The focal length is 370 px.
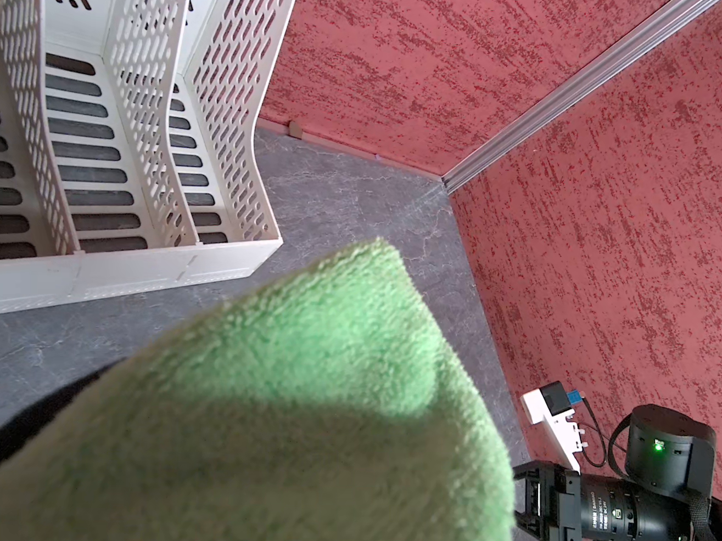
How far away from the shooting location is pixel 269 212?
0.415 meters

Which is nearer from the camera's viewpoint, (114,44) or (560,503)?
(560,503)

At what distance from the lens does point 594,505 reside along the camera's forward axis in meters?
0.315

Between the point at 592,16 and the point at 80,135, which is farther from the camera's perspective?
the point at 592,16

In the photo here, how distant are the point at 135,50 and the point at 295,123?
24.8cm

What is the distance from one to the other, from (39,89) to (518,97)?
0.684 m

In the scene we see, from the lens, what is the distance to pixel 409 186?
755 millimetres

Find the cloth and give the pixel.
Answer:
[267, 446]

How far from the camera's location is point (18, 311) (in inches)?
13.53

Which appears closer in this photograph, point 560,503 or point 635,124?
point 560,503

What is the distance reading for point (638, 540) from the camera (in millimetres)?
306

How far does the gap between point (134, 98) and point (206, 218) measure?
0.412 ft

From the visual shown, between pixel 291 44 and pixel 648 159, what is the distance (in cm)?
60.6

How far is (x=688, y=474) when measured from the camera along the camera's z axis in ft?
0.942

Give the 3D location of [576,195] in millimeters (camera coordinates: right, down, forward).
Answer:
(431, -140, 682)

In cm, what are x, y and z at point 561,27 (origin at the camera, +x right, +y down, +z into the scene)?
(31.8, -36.0, 55.5)

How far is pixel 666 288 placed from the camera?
0.565m

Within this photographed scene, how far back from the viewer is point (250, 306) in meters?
0.070
